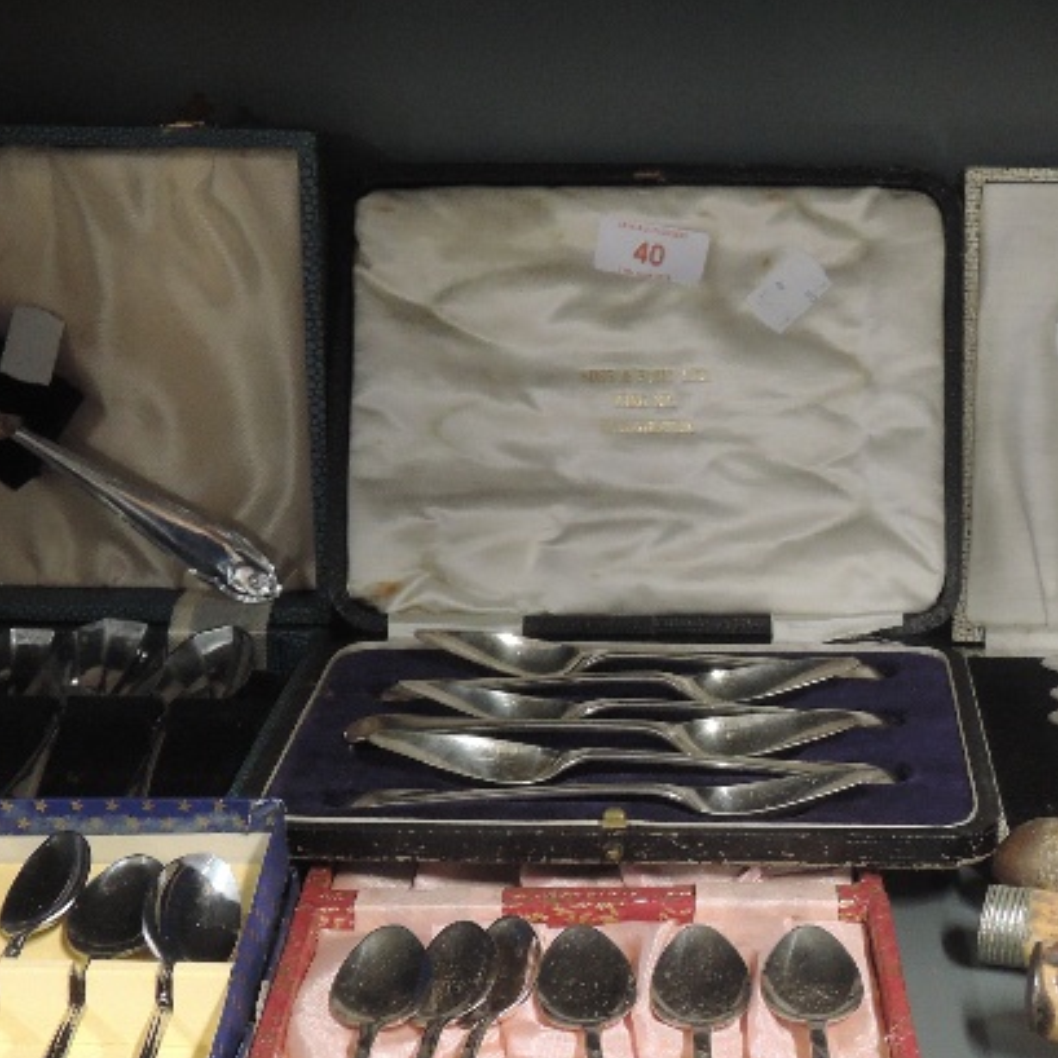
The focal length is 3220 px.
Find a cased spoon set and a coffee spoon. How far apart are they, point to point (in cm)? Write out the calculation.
Cased spoon set: at (578, 1010), depth ≈ 78.1 cm
Coffee spoon: at (598, 658), depth ≈ 92.0 cm
Offset across the image ≈ 8.9 cm
Depth offset = 92.0 - 78.1 = 13.9 cm
Total distance = √(offset across the image² + depth offset²) = √(8.9² + 13.9²) = 16.5 cm
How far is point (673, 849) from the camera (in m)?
0.81
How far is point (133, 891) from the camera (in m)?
0.79
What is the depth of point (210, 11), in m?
0.93
